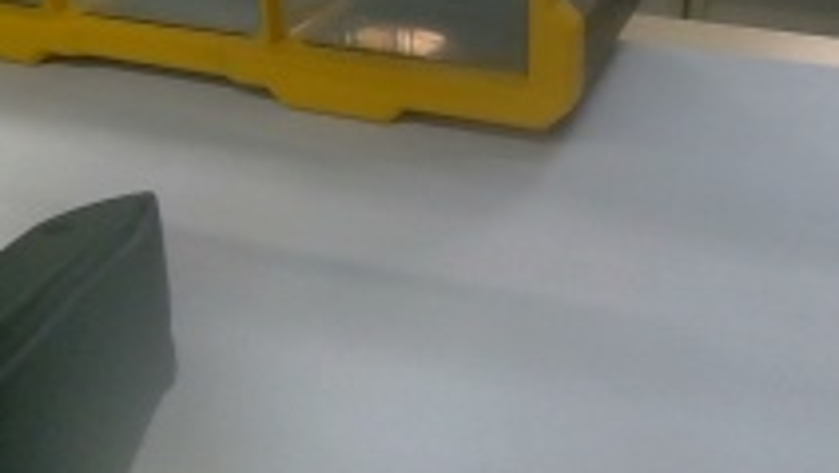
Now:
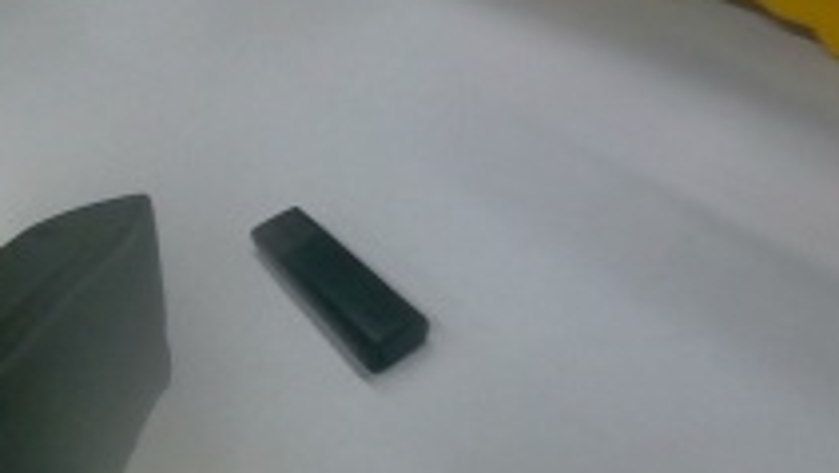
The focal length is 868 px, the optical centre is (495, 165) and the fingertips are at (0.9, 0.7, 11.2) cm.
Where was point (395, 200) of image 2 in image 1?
out of view
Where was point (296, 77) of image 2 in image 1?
out of view
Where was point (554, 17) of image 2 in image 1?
[45, 114]
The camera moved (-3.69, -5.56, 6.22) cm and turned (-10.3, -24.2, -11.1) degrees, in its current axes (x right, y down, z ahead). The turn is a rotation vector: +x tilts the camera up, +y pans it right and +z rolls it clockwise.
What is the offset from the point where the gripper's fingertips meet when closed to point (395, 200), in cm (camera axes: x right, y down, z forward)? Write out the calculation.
In image 1: out of view, so can't triangulate
Depth ~ 25.9 cm
Right of the camera = (x - centre x) * depth / focal length = (395 - 495) * 25.9 / 868 = -3.0 cm
Down from the camera = (y - centre y) * depth / focal length = (200 - 165) * 25.9 / 868 = 1.0 cm
Offset = (right, down, depth) - fingertips = (-3.0, 1.0, 25.9) - (0.9, 0.7, 11.2) = (-3.9, 0.3, 14.7) cm
Between the fingers? no
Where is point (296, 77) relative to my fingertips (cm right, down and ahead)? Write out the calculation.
In image 1: out of view, so can't triangulate
Depth ~ 31.8 cm
Right of the camera = (x - centre x) * depth / focal length = (296 - 495) * 31.8 / 868 = -7.3 cm
Down from the camera = (y - centre y) * depth / focal length = (77 - 165) * 31.8 / 868 = -3.2 cm
Offset = (right, down, depth) - fingertips = (-7.3, -3.2, 31.8) - (0.9, 0.7, 11.2) = (-8.2, -3.9, 20.6) cm
Between the fingers? no
